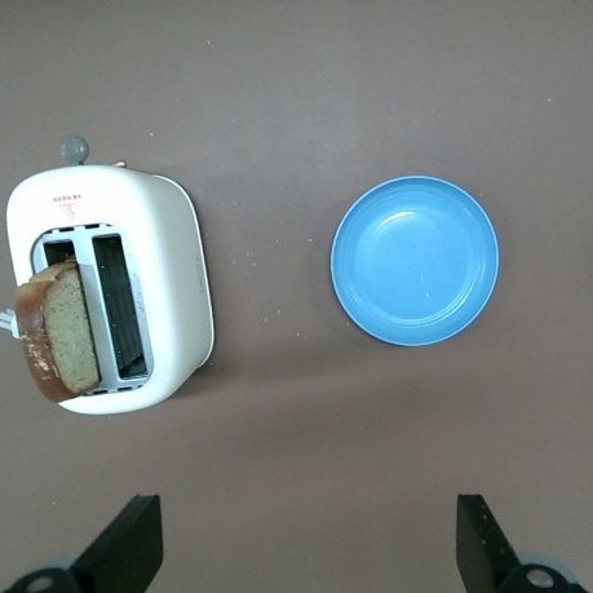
Which side should the slice be moved toward, right or left in this photo, to come in line with the gripper? Answer in JSON. Answer: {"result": "right"}
can you tell me if the slice is down or up from the toaster in the picture? Answer in JSON. Answer: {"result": "down"}
hey, is the gripper to the right of the toaster right now? Answer in JSON. Answer: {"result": true}
